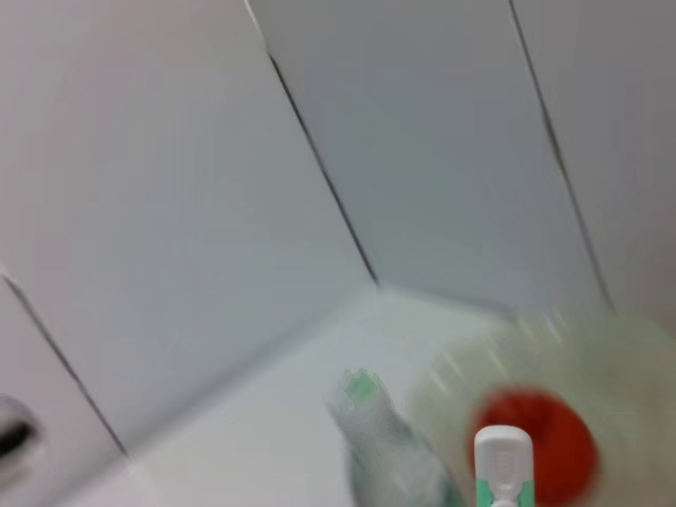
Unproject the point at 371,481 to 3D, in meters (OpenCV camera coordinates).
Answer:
(0.014, 0.119, 0.338)

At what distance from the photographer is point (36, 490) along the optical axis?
2.505ft

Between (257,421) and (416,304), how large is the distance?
0.793ft

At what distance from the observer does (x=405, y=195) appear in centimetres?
74.6

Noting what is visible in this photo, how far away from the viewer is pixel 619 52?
0.431 metres

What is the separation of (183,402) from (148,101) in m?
0.380

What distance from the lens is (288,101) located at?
0.833 m

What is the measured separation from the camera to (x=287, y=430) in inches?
26.53

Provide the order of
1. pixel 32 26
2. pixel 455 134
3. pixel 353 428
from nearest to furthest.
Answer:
1. pixel 353 428
2. pixel 455 134
3. pixel 32 26

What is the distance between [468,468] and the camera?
18.65 inches

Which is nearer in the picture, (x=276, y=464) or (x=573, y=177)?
(x=573, y=177)

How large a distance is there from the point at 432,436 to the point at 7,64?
579mm

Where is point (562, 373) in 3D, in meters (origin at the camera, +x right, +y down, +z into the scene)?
(0.185, 0.101, 0.548)

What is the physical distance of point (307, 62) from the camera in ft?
2.482

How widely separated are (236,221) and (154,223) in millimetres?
101

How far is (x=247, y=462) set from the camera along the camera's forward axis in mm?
655

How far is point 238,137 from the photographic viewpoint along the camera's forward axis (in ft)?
2.660

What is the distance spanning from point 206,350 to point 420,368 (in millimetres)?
308

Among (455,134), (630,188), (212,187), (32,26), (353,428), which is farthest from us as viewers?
(212,187)

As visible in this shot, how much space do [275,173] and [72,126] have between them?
246 millimetres

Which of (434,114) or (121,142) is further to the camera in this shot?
(121,142)

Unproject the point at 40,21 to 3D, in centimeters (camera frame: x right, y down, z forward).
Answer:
(-32.7, -25.1, 69.4)

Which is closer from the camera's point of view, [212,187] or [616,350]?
[616,350]
